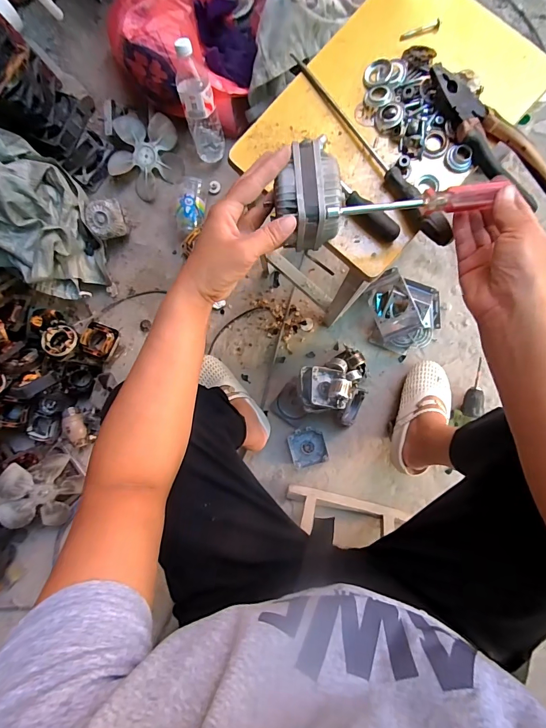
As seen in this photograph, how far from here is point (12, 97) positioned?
69.1 cm

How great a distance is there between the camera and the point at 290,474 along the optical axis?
0.846 m

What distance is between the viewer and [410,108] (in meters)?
0.408

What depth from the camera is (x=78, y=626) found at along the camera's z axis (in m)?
0.203

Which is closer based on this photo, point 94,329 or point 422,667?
point 422,667

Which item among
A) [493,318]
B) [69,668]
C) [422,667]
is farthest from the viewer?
[493,318]

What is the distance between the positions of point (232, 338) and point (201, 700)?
0.728m

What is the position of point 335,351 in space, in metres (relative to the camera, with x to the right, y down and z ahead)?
(0.148, -0.030, 0.841)

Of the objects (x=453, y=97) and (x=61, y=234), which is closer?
(x=453, y=97)

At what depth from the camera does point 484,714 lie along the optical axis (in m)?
0.186

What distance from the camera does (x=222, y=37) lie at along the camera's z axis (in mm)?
793

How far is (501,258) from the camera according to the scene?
0.299 m

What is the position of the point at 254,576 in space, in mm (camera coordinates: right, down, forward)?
(-22, 257, 429)

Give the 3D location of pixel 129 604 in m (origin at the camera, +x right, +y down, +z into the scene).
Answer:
(-0.093, 0.156, 0.230)

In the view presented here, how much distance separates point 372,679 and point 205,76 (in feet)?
3.103

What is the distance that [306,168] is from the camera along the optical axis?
1.095 ft

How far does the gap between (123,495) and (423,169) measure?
46.5cm

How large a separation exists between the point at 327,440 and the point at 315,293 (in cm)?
34.4

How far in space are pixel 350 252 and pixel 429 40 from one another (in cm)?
27.0

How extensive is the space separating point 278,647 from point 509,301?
0.311 m

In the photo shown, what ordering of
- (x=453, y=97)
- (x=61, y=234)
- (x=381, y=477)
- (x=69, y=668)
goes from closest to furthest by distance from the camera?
(x=69, y=668), (x=453, y=97), (x=61, y=234), (x=381, y=477)

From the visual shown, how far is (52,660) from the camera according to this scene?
0.184 meters

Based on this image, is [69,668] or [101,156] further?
[101,156]
